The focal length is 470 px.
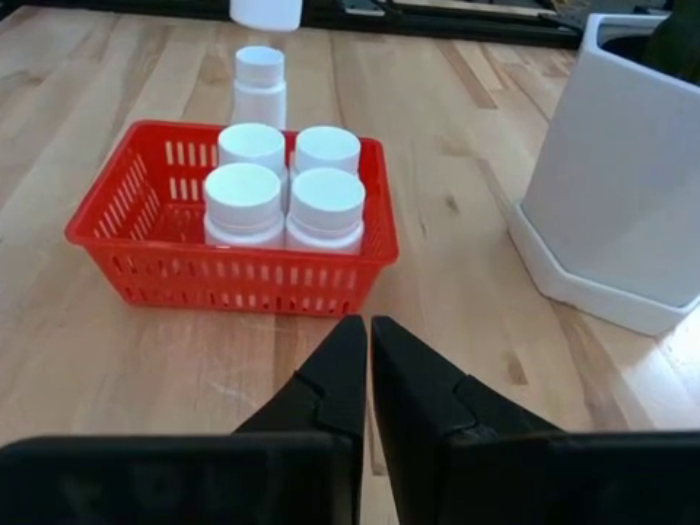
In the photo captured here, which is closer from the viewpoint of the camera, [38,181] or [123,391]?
[123,391]

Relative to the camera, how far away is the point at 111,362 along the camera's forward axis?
22.8cm

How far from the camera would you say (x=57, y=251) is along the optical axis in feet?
0.91

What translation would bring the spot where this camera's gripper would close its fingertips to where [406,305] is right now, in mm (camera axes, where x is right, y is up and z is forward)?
(26, -7, 172)

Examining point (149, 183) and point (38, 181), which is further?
point (38, 181)

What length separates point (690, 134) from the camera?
205 mm

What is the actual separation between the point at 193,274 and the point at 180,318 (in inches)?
1.50

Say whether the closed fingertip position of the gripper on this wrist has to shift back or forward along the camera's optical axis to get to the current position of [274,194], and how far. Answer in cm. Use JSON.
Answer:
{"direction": "forward", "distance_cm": 11.2}

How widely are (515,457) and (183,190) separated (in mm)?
297

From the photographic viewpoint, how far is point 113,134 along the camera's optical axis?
373 millimetres

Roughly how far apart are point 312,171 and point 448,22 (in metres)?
0.49

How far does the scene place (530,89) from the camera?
0.53 meters

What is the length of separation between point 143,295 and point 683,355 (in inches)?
11.99

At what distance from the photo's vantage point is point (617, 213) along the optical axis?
24.7 centimetres

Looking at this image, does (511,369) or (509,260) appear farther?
(509,260)

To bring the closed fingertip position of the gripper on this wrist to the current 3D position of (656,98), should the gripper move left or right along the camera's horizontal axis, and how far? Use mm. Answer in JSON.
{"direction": "right", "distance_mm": 127}

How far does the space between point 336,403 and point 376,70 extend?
51.4 centimetres

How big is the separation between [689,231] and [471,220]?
5.48 inches

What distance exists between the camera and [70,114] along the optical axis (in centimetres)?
38.6

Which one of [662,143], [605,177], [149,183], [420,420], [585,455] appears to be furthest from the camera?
[149,183]

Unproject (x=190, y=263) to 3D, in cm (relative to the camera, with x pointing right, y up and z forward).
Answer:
(-7.5, 0.0, 22.0)

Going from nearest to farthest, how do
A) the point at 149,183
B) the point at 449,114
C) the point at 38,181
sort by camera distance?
the point at 149,183 < the point at 38,181 < the point at 449,114

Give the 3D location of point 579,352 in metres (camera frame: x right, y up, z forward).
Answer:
(0.129, -0.051, 0.272)

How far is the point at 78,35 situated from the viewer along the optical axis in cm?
50.4

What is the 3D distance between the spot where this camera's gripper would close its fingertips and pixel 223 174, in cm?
14.8

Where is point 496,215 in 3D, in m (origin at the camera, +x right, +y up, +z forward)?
(0.108, 0.035, 0.357)

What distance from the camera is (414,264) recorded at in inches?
12.10
